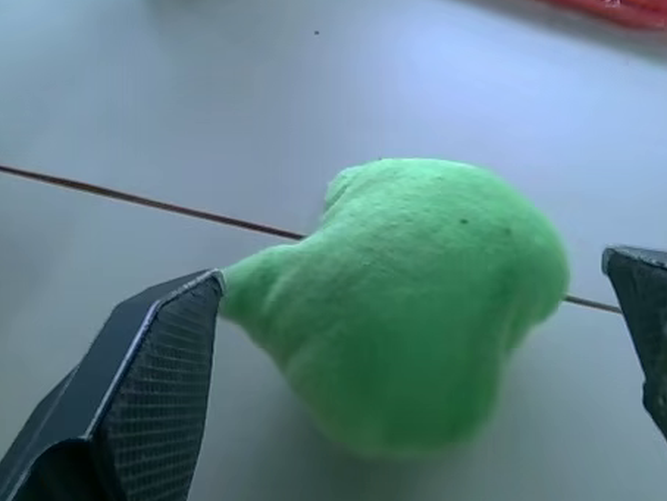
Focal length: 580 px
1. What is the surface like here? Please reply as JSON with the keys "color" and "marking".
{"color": "pale grey-white", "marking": "a thin brown line running across it"}
2. Depth estimate for the light green plush toy at (x=412, y=296), please. No need to be exact.
124 millimeters
3. How far is point (x=453, y=274) from the light green plush toy at (x=412, y=296)? No need to be exact.
11 millimeters
4. What's the straight distance from point (x=663, y=296) over to point (x=132, y=177)? No need to be exact.
169 millimeters
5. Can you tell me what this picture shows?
A lumpy, soft-looking green object sits between two dark gripper fingers on a pale surface, with a bit of something red at the top right corner.
6. Say which is more distant from the camera: point (x=132, y=177) or point (x=453, y=274).
point (x=132, y=177)
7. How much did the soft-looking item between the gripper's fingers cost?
The photo can't tell me what it cost.
